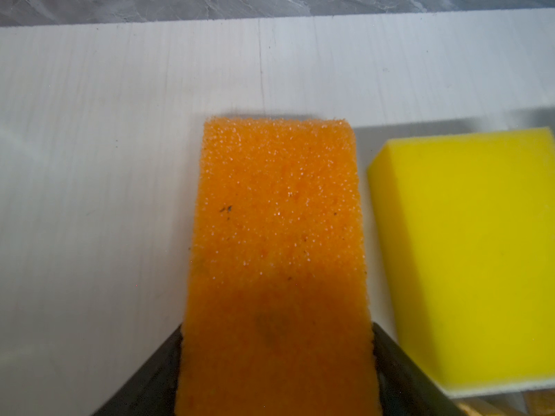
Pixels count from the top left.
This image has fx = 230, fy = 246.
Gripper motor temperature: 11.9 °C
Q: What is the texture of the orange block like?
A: It looks rough and grainy, with shiny flecks and a few dark specks.
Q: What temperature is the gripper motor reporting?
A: The gripper motor is reporting 11.9 °C.
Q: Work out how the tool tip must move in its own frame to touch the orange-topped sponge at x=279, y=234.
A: 0.0 inches right, 1.6 inches up, 0.4 inches forward
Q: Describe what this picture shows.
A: An orange sponge-like block sits between dark gripper fingers, with a yellow sponge-like block to its right on a pale surface.
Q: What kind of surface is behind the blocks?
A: A pale surface with fine streaks
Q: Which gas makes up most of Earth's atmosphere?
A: Nitrogen makes up most of Earth's atmosphere.
